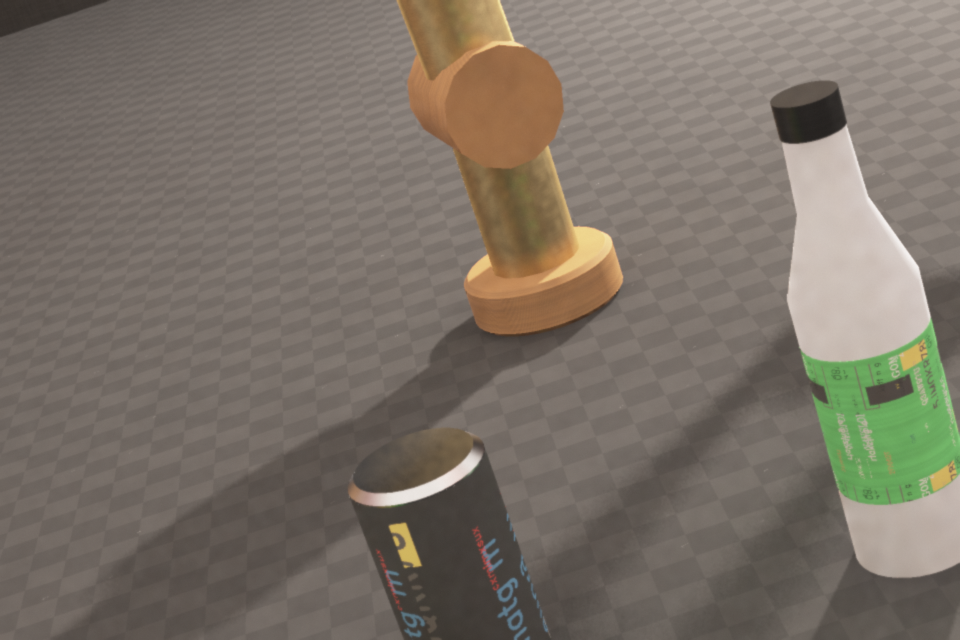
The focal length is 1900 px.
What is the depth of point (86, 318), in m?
1.617
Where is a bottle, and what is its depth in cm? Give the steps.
Position in the image: (868, 350)
Edge pixels: (803, 84), (925, 574)
Span in pixels = √((925 - 803)² + (574 - 84)²) = 505 px
Real span ≈ 23.5 cm
Depth = focal length · real span / span in pixels = 1900 · 23.5 / 505 = 88.4 cm
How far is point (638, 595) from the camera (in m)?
0.939
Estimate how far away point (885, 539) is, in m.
0.877
